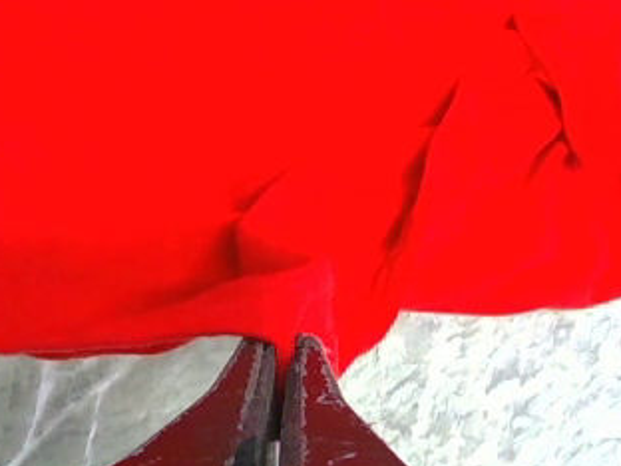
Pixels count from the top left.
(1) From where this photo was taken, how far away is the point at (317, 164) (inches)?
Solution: 11.9 inches.
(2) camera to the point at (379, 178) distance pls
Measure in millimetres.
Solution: 316 millimetres.
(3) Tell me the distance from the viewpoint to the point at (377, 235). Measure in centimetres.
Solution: 31.1 centimetres.
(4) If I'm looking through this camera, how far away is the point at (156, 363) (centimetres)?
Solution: 27.6 centimetres.
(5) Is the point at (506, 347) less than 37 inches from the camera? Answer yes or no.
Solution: Yes.
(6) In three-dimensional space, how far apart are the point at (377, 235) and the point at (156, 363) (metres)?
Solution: 0.099 metres.
